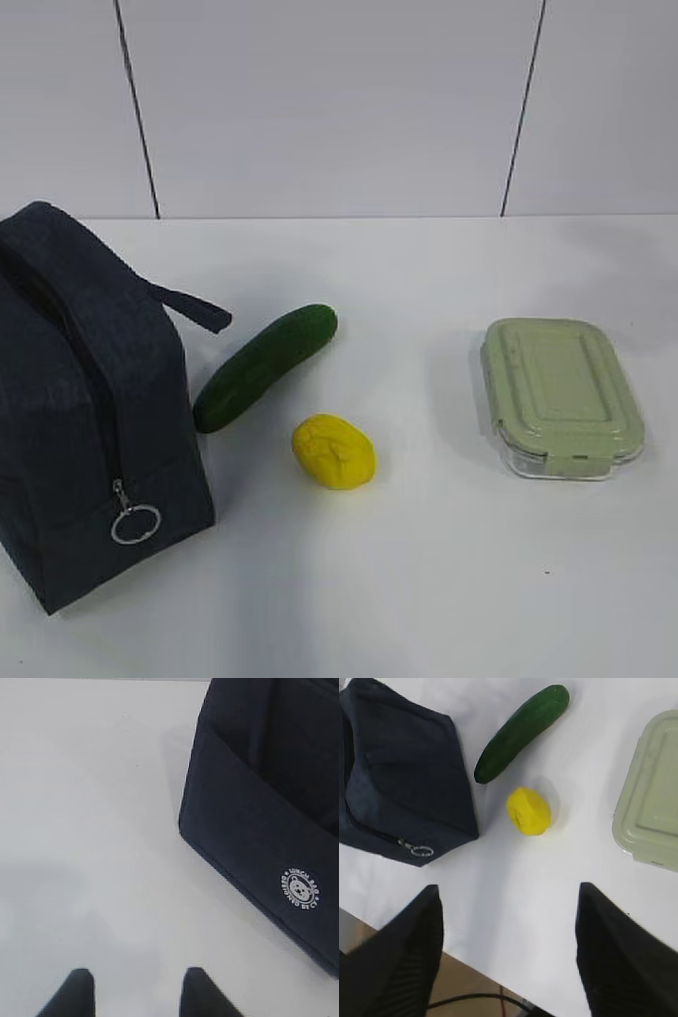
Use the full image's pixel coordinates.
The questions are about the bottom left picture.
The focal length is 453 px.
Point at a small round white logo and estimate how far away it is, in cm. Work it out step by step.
Position in the image: (303, 887)
Edge pixels: (284, 873), (316, 905)
Apparent size = √((316 - 284)² + (905 - 873)²) = 45 px
Physical size ≈ 2.4 cm
Depth = focal length × physical size / apparent size = 453 × 2.4 / 45 = 24.2 cm
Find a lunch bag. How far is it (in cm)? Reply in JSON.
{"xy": [315, 812], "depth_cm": 22.4}
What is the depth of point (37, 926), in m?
0.28
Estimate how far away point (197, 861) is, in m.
0.32
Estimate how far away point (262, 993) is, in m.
0.26
